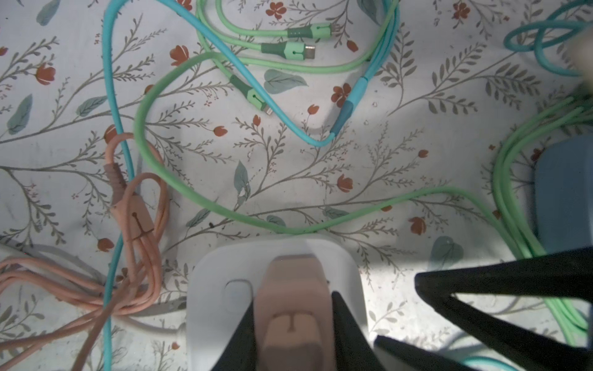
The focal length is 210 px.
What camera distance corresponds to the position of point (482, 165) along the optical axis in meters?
0.145

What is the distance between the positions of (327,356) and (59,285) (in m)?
0.189

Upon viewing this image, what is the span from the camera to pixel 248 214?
147 mm

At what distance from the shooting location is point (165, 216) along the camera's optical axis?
14.7 centimetres

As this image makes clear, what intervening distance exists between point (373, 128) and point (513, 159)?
0.098m

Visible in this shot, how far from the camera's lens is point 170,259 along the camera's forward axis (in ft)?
0.478

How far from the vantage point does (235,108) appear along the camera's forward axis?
154 mm

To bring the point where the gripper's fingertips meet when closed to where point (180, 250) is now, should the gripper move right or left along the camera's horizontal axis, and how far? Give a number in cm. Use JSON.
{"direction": "left", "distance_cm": 8.0}

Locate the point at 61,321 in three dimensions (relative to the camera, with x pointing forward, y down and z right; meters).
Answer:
(0.144, 0.088, -0.163)

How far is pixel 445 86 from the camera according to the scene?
0.151 metres

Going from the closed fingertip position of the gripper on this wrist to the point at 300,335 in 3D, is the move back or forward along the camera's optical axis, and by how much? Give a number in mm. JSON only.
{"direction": "back", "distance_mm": 28}

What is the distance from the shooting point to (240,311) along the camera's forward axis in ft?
0.367

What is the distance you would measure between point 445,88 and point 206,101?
6.89 inches

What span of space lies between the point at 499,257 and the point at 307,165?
5.53 inches

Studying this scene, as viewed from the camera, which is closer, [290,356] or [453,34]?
[290,356]

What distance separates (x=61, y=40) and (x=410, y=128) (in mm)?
275

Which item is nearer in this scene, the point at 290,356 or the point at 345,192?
the point at 290,356

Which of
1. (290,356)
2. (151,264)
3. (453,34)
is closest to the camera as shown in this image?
(290,356)

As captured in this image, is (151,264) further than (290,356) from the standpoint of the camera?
Yes

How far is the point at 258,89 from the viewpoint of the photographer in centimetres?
13.7

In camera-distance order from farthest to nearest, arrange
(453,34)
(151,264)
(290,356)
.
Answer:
(453,34) > (151,264) > (290,356)

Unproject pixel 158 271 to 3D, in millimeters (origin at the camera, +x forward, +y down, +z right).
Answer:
(131, 51, -87)

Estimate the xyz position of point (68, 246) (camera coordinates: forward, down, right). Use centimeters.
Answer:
(14.9, 4.1, -16.4)

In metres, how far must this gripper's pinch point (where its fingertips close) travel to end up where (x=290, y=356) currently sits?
0.030

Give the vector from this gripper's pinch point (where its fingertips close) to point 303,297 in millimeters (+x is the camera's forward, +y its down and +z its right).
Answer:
(-22, -15, 3)

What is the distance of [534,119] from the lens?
0.142m

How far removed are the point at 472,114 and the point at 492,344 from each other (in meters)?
0.132
